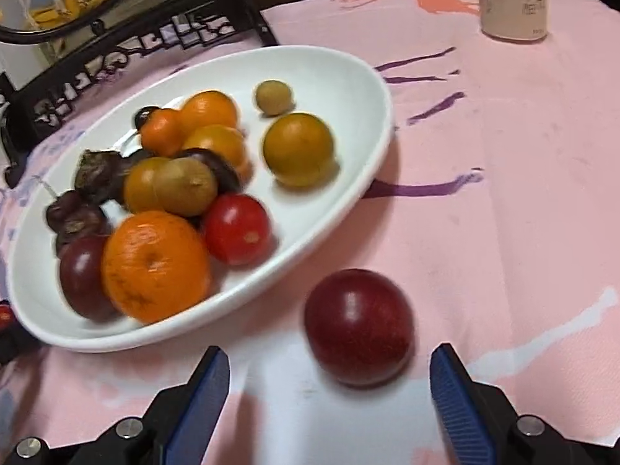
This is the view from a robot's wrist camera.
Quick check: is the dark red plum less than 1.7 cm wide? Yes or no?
No
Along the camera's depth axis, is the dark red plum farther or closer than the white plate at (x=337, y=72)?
Closer
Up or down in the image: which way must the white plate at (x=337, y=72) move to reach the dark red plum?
Down
